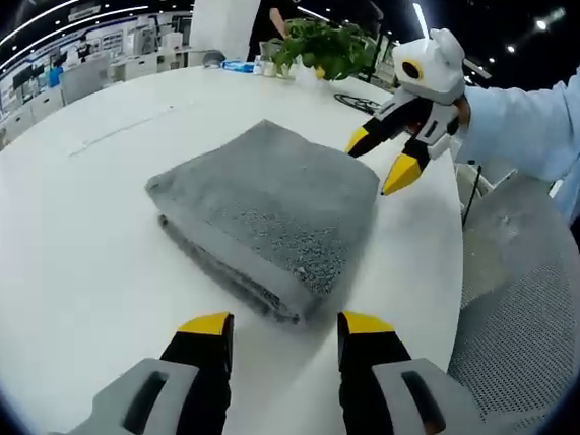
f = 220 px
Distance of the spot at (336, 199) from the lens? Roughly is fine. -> 174 mm
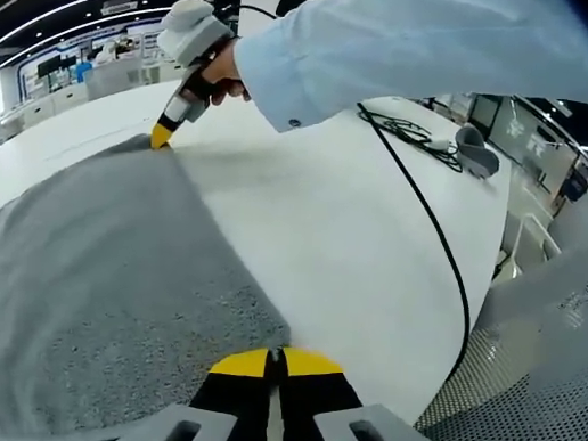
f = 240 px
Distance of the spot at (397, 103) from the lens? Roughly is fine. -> 1038 mm
